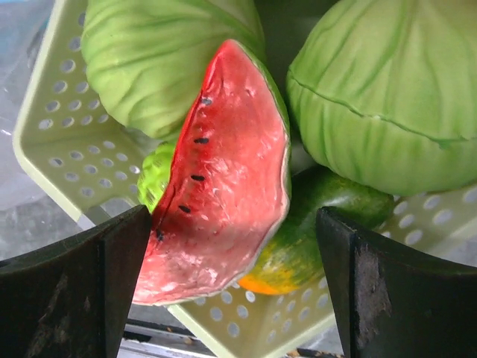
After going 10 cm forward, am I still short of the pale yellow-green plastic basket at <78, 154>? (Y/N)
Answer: N
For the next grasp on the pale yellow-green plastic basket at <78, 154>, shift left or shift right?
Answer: From what I can see, left.
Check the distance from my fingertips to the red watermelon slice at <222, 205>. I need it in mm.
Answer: About 16 mm from the red watermelon slice at <222, 205>.
